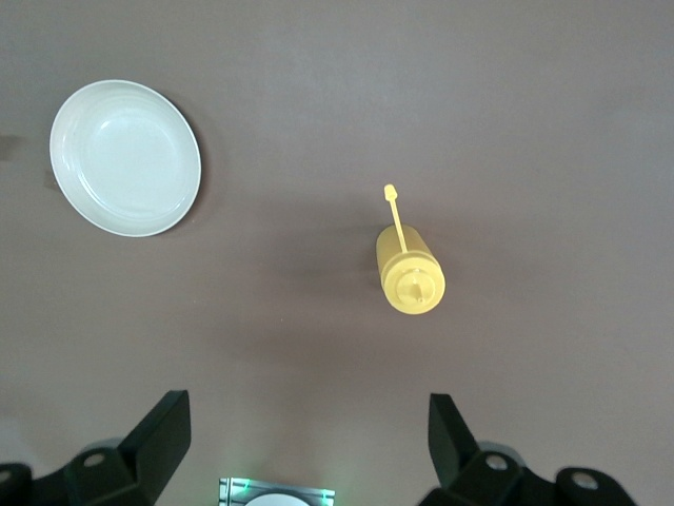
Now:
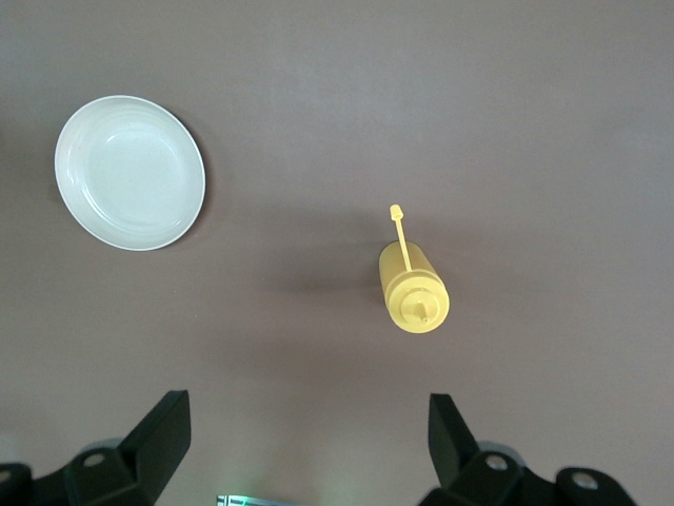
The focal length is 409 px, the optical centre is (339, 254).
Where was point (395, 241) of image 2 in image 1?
[391, 224]
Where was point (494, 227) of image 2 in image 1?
[491, 209]
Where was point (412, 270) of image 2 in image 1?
[408, 251]
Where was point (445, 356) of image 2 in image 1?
[443, 339]
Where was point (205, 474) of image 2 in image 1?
[207, 458]
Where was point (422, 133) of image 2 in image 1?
[418, 115]
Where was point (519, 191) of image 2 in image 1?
[516, 173]
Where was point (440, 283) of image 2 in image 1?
[436, 263]
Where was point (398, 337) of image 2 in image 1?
[394, 319]
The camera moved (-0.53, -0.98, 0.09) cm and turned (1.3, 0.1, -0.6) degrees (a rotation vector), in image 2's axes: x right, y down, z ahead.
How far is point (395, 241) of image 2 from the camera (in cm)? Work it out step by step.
Match in image 1: (391, 224)
Lens distortion: small
Corrected for the turn = (391, 224) rotated by (-1.3, -0.1, 0.6) degrees = (390, 234)
Parallax in y = 234 − 241 = -7 px, too small to triangulate
Depth by eye ≈ 56.0 cm
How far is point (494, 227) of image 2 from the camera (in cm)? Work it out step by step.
Match in image 1: (491, 209)
Lens distortion: small
Corrected for the turn = (491, 209) rotated by (-1.3, -0.1, 0.6) degrees = (490, 220)
Parallax in y = 220 − 227 = -7 px, too small to triangulate
Depth by eye ≈ 55.3 cm
